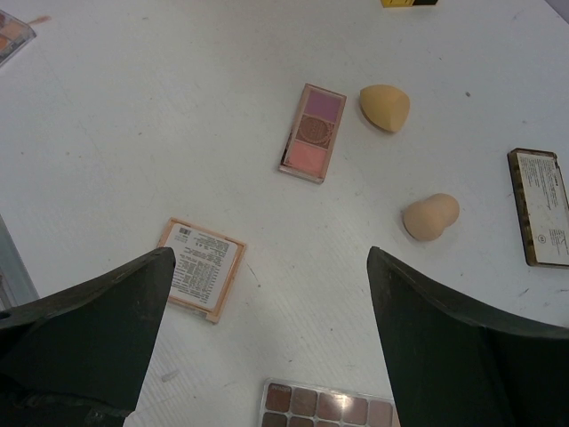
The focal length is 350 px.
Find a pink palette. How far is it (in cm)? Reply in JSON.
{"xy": [307, 155], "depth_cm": 34.4}
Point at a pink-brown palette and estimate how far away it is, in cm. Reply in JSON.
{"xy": [291, 404], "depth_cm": 27.2}
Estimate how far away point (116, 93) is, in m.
0.34
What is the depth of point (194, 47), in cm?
37.4
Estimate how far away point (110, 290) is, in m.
0.10
